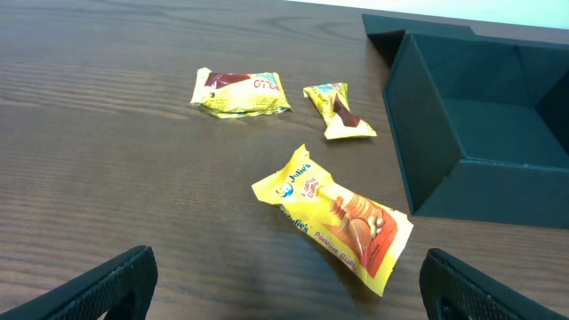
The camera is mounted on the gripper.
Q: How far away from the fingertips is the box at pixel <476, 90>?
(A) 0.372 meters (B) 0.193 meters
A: A
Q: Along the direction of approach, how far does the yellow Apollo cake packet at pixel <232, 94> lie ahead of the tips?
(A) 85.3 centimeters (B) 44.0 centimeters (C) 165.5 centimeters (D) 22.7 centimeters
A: D
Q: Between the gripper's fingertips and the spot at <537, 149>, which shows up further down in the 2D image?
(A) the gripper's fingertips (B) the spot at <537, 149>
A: A
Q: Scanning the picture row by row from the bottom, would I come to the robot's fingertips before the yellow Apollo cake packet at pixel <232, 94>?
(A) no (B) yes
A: B
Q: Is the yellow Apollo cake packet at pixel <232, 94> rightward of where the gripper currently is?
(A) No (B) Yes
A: A
